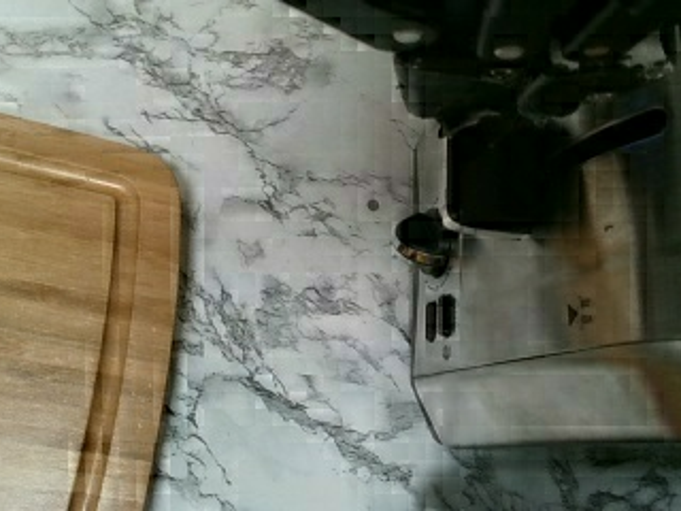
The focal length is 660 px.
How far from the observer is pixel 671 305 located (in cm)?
15.2

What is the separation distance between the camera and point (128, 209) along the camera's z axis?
0.905ft

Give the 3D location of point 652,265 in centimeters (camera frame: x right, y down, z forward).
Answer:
(7.5, 0.2, 15.7)

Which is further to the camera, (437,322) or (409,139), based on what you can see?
(409,139)

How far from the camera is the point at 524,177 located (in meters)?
0.19

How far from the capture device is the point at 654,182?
15.9cm

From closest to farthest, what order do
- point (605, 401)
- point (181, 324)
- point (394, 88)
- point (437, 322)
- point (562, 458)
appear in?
point (605, 401) → point (437, 322) → point (181, 324) → point (562, 458) → point (394, 88)

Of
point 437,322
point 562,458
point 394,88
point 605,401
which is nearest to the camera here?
point 605,401

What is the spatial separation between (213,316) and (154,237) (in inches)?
1.71

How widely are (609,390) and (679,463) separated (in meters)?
0.20

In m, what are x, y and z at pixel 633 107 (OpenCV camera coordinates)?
(0.073, -0.037, 0.163)

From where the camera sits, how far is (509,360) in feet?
0.66

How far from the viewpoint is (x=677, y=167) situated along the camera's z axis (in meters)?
0.15

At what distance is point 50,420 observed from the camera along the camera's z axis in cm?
25.1

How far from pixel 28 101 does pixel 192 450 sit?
0.17 meters

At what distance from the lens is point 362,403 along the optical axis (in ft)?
0.97

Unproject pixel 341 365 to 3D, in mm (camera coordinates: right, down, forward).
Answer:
(1, 50, 298)

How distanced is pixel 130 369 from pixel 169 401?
26 mm

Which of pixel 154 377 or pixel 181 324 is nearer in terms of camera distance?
pixel 154 377

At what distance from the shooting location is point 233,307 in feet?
0.96

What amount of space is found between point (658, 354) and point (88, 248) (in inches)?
8.37

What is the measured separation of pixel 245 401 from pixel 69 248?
0.316 ft

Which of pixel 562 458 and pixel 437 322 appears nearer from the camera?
pixel 437 322
